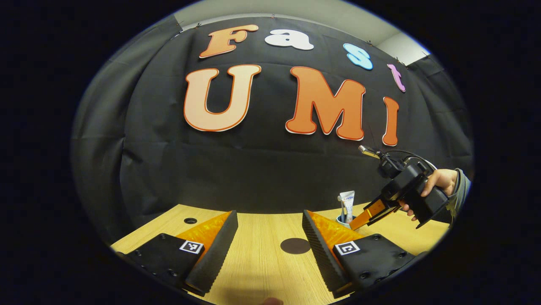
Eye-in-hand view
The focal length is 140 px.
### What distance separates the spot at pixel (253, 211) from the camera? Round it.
55 cm

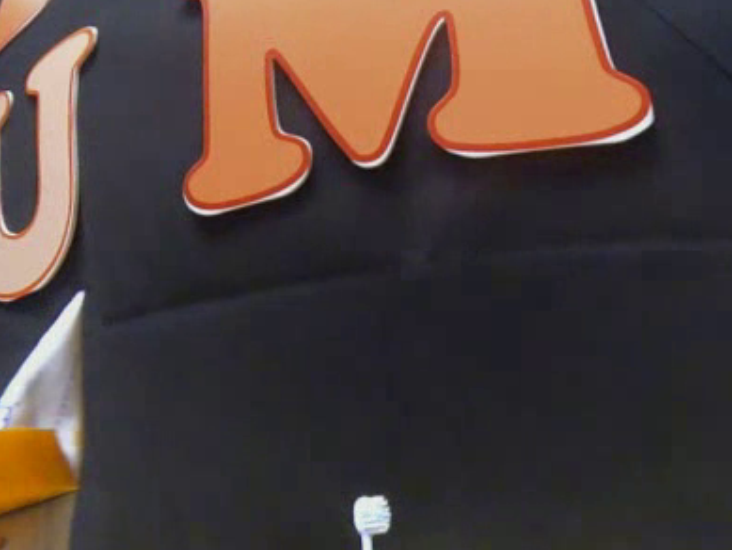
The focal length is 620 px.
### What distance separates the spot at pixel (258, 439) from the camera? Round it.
50 cm

